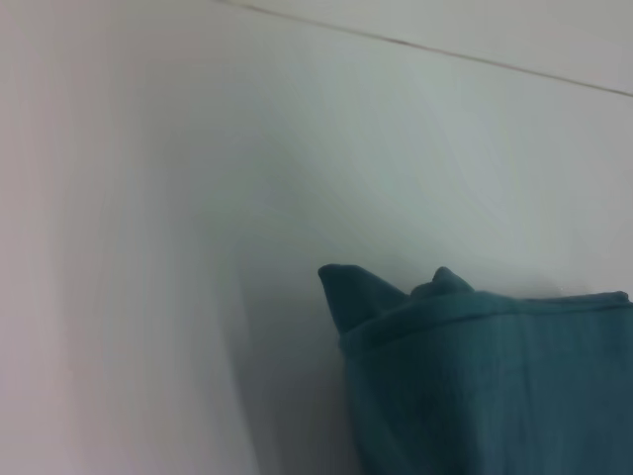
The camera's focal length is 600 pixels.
1. Tell me how far it is between pixel <134, 423> and pixel <519, 179>. Measure in meters. Tell me briefly.
The distance separating pixel <134, 423> and pixel <519, 179> is roughly 0.301 m.
2. Does the gap between the lens and pixel <615, 212> exceed 0.6 m? True or false?
false
3. is pixel <221, 196> behind pixel <53, 336> depth-wise
True or false?
true
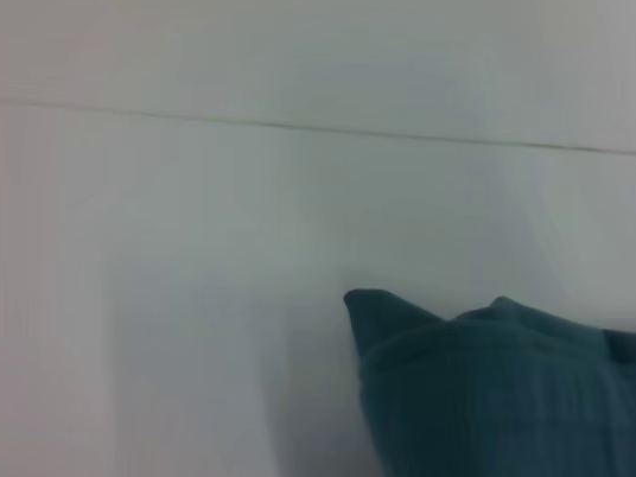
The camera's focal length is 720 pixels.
4. Tell me how far it is between pixel <609, 291> and pixel <424, 274>. Measure in meters. Tell me briefly.
The distance separating pixel <609, 291> and pixel <424, 274> is roughly 0.094 m.
5. Does the gap between the lens and pixel <536, 224> exceed 0.2 m? True or false?
true
6. is pixel <273, 383> behind pixel <609, 291> depth-wise
True or false?
false
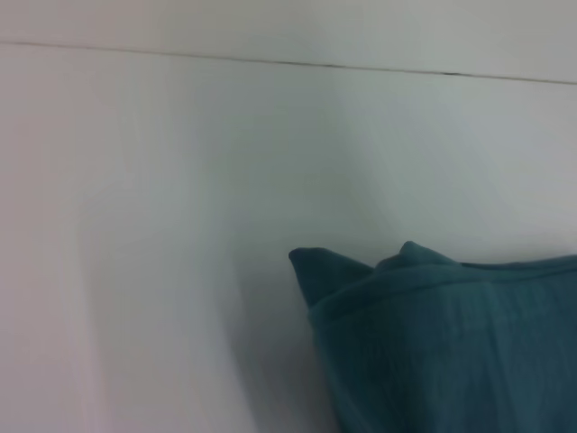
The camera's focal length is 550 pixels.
7. Tell me how far it is between pixel <397, 56> and pixel <82, 345>. Measure in meters. Tell me briefly.
The distance separating pixel <397, 56> and pixel <82, 345> is roughly 0.284 m.
8. Does the gap between the lens and pixel <509, 197> exceed 0.2 m? True or false?
true
9. is pixel <275, 101> behind pixel <397, 56> depth-wise
True or false?
false
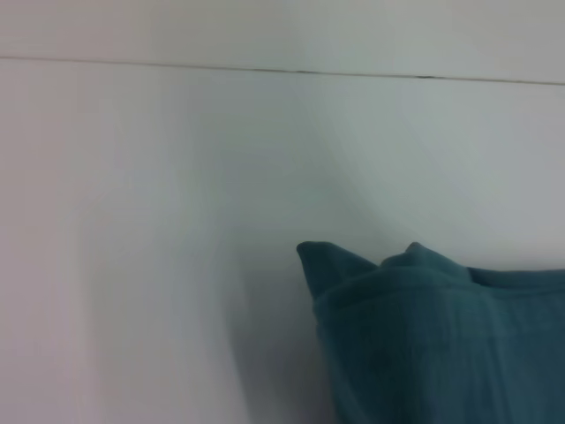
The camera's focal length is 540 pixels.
10. Tell me how far it is between pixel <347, 397> and pixel <161, 281>. Measure in meters. Tell me briefly.
The distance separating pixel <347, 397> and pixel <161, 281> is roughly 0.100 m.
11. Does the gap between the lens and pixel <356, 402> exceed 0.47 m? True or false?
false
12. is pixel <510, 49> behind pixel <200, 127> depth-wise
True or false?
true
